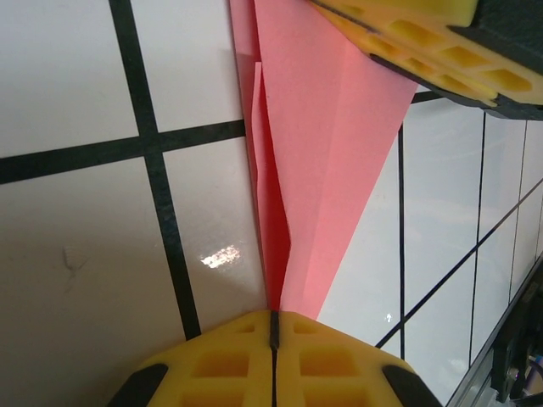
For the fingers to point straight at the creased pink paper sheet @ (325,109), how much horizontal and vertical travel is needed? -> 1.4 cm to the right, 5.4 cm up
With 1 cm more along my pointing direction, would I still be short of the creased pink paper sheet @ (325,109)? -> yes
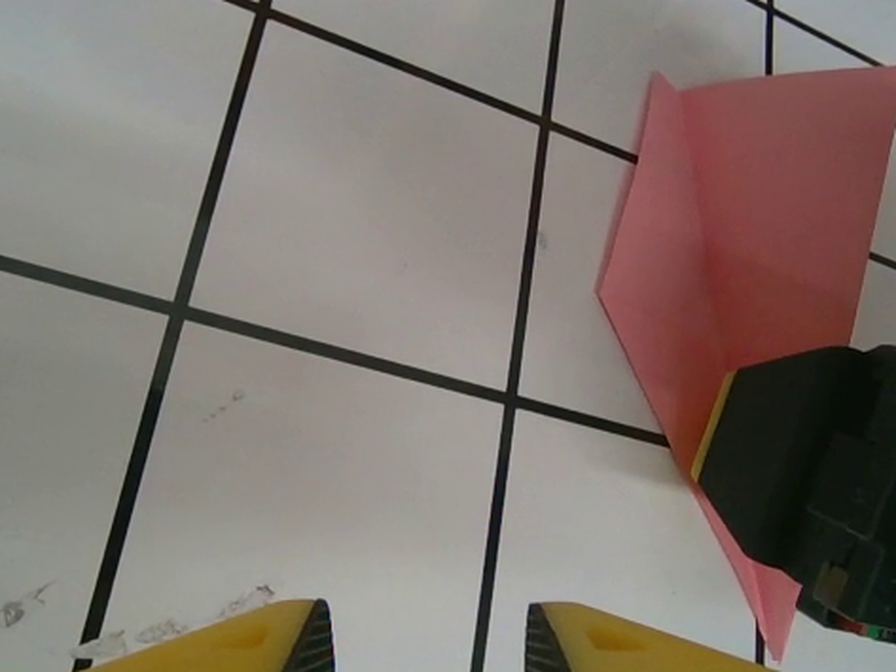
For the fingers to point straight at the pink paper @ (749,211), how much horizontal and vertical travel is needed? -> 11.5 cm to the right, 0.2 cm up
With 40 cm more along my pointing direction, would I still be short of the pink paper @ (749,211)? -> no
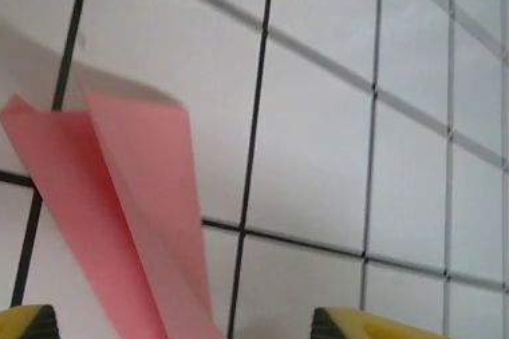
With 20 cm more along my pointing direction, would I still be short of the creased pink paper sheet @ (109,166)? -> no
